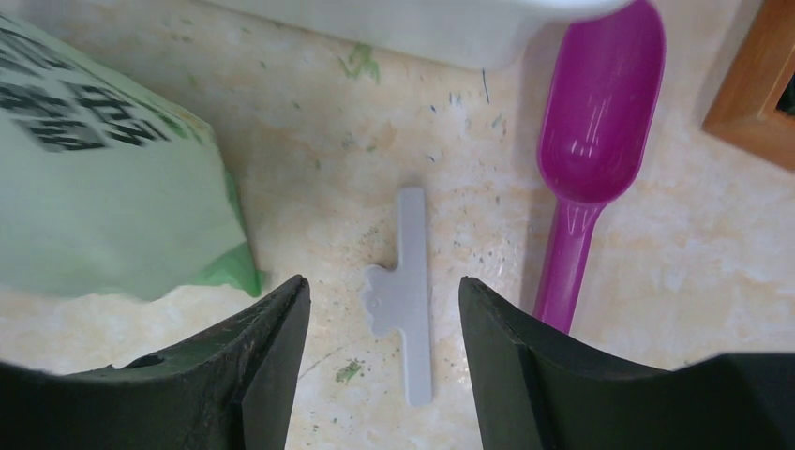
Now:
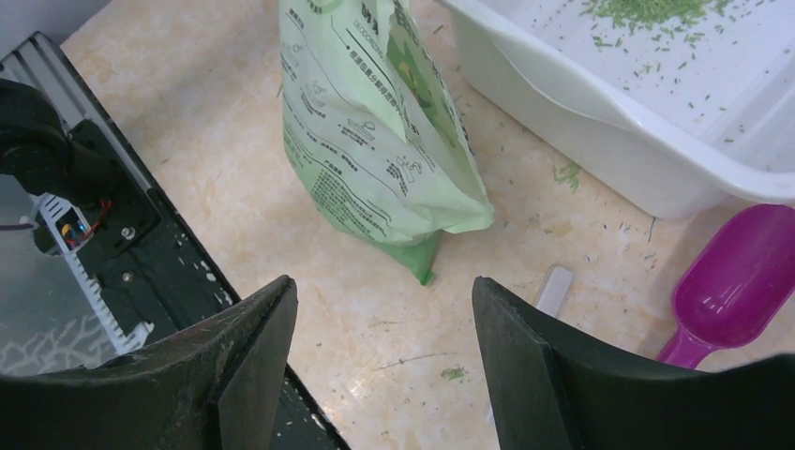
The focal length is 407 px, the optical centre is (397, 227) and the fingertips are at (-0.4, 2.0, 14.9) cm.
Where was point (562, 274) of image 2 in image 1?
[409, 194]
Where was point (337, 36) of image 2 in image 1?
out of view
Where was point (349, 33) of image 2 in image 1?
out of view
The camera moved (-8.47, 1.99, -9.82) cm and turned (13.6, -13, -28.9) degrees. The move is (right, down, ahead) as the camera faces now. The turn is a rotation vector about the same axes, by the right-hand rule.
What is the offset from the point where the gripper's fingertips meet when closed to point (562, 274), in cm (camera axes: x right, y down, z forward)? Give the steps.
Same point in image 1: (409, 194)
Lens distortion: small
With the camera's turn undone = (409, 194) rotated by (-13.6, 13, 28.9) degrees = (491, 322)
Disparity in x = 491 - 562 = -71 px
Pixels from centre = 491 - 397 = 94 px
Depth = (focal length * move right - pixels from centre * move ahead) / disparity = (407 * (-8.47) - 94 * (-9.82)) / (-71) = (-3447.29 - (-923.08)) / (-71) = -2524.21 / (-71) = 35.6 cm
Right of the camera = (x - centre x) * depth / focal length = (562 - 397) * 35.6 / 407 = 14.4 cm
Down from the camera = (y - centre y) * depth / focal length = (274 - 227) * 35.6 / 407 = 4.1 cm
Offset = (right, down, depth) - fingertips = (14.4, 4.1, 35.6) - (-0.4, 2.0, 14.9) = (14.8, 2.1, 20.7) cm
Between the fingers? no
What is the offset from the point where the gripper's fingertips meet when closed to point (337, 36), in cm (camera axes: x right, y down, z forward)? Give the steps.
Same point in image 1: out of view, so can't triangulate
Depth by eye: about 27.6 cm
Right of the camera: about -4.1 cm
Down from the camera: about -13.1 cm
Offset = (right, down, depth) - fingertips = (-4.1, -13.1, 27.6) - (-0.4, 2.0, 14.9) = (-3.7, -15.1, 12.7) cm
Between the fingers? no
